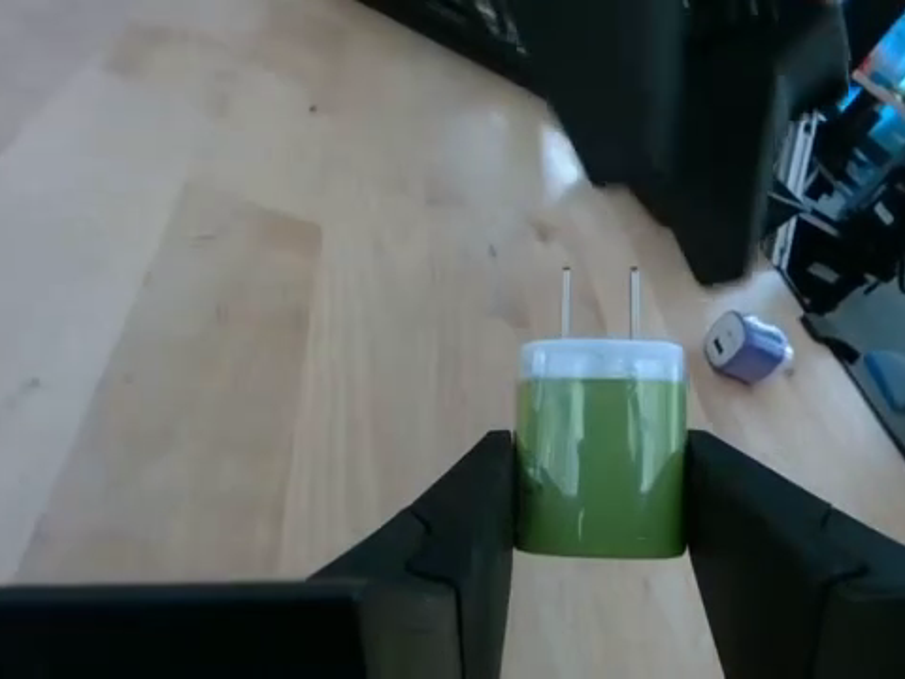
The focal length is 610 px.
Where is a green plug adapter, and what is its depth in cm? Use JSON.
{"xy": [602, 425], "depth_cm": 9.4}
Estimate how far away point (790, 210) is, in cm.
49.7
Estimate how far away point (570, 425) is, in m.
0.094
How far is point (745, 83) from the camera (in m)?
0.146
